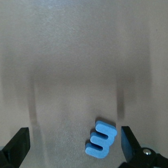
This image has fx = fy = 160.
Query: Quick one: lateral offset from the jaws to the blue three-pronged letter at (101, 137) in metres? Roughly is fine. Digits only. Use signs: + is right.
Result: 0.03
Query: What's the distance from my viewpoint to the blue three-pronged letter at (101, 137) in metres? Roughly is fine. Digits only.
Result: 0.16
